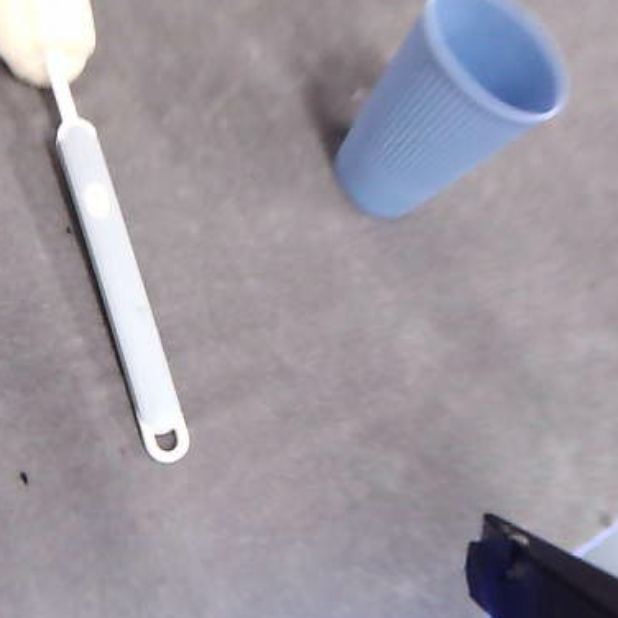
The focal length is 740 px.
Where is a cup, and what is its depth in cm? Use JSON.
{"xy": [479, 55], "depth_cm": 40.0}
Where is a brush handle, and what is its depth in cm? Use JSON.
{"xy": [117, 272], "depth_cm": 33.8}
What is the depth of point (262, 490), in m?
0.344
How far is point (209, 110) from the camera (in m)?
0.424
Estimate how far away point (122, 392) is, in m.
0.336
